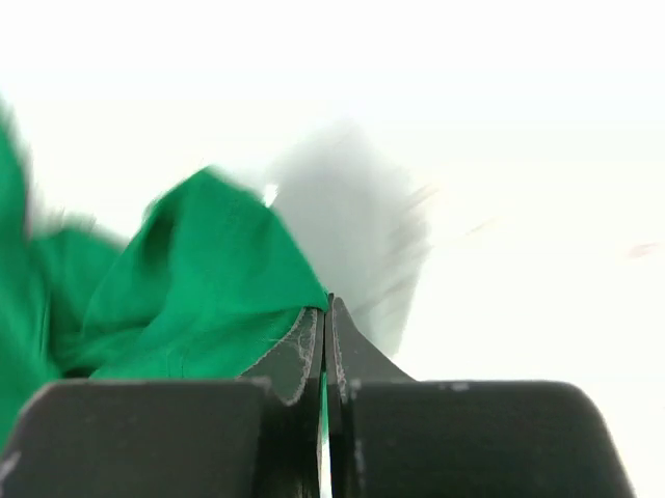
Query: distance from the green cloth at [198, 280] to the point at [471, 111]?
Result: Just about 18.0 centimetres.
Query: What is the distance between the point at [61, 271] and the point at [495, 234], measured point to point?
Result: Best guess: 28.9 centimetres.
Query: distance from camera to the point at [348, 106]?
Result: 24.1 centimetres.
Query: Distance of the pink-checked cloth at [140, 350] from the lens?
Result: I don't see any pink-checked cloth in this image.
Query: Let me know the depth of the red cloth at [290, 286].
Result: I can't answer that: there isn't a red cloth in the photo.
